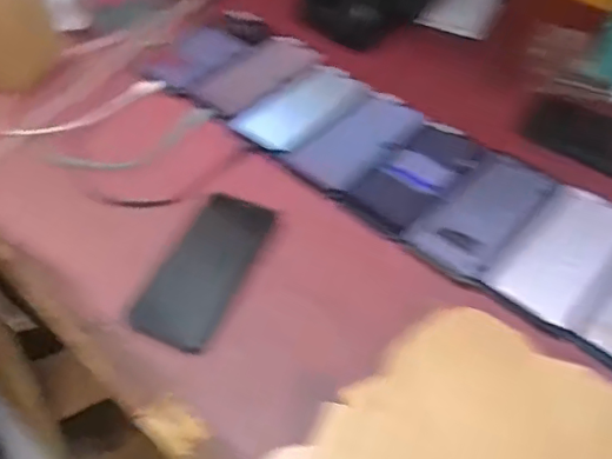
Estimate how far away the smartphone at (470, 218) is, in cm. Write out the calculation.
Edge pixels: (521, 163), (435, 265)
Real size parallel to the image plane ≈ 12.5 cm
Apparent size = √((521 − 435)² + (265 − 163)²) = 133 px
Focal length ≈ 660 px
Distance from the camera = focal length × real size ÷ apparent size = 660 × 12.5 ÷ 133 = 62.0 cm
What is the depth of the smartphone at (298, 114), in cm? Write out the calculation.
Edge pixels: (251, 141), (350, 77)
Real size parallel to the image plane ≈ 13.0 cm
Apparent size = √((350 − 251)² + (141 − 77)²) = 118 px
Distance from the camera = focal length × real size ÷ apparent size = 660 × 13.0 ÷ 118 = 72.7 cm
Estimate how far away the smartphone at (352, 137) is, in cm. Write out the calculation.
Edge pixels: (305, 180), (410, 108)
Real size parallel to the image plane ≈ 13.3 cm
Apparent size = √((410 − 305)² + (180 − 108)²) = 127 px
Distance from the camera = focal length × real size ÷ apparent size = 660 × 13.3 ÷ 127 = 69.1 cm
